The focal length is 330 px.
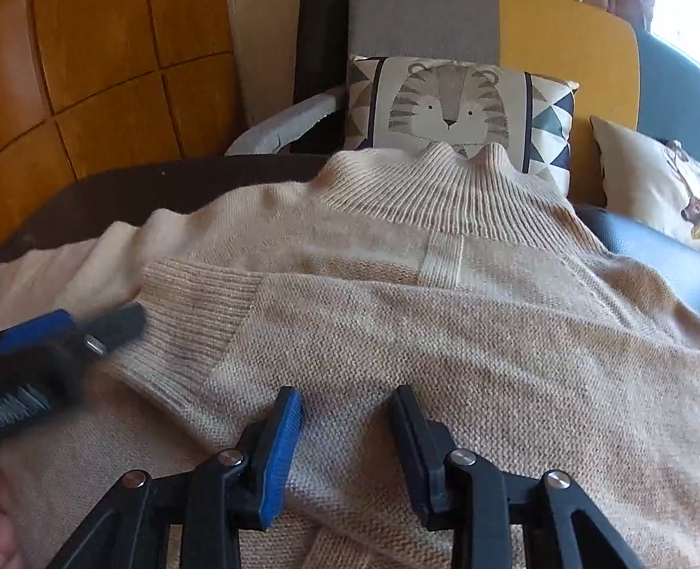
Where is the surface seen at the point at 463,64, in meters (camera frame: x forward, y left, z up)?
(0.560, -0.244, 0.478)

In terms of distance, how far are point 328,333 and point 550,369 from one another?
3.66 inches

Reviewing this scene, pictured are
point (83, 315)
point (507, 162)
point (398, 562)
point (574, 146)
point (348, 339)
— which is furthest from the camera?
point (574, 146)

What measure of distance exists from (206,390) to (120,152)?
0.879 m

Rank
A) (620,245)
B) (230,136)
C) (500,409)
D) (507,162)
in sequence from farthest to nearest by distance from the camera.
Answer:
(230,136) → (507,162) → (620,245) → (500,409)

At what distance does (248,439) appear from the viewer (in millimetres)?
86

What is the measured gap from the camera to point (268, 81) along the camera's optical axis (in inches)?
40.41

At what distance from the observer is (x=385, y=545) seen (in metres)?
0.079

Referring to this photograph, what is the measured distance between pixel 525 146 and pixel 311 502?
67.9cm

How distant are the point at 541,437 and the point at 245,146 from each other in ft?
1.682

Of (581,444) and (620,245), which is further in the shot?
(620,245)

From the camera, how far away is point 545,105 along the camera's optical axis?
50.9 cm

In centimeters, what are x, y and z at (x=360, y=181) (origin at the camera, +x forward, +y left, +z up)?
(24.4, -0.8, 7.9)

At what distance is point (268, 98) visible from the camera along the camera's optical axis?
1.077 meters

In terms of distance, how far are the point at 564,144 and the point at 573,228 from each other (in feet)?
1.717

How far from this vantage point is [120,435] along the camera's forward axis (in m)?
0.112

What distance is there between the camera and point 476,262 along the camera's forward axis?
0.568ft

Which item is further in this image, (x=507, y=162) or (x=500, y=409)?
(x=507, y=162)

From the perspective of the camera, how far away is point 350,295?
15.0cm

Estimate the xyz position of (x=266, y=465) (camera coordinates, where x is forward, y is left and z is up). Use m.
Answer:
(0.073, 0.022, -0.046)

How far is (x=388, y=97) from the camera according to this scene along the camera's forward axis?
60.9cm

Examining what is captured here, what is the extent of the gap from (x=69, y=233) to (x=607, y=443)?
0.509 metres

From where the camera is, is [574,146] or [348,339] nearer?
[348,339]
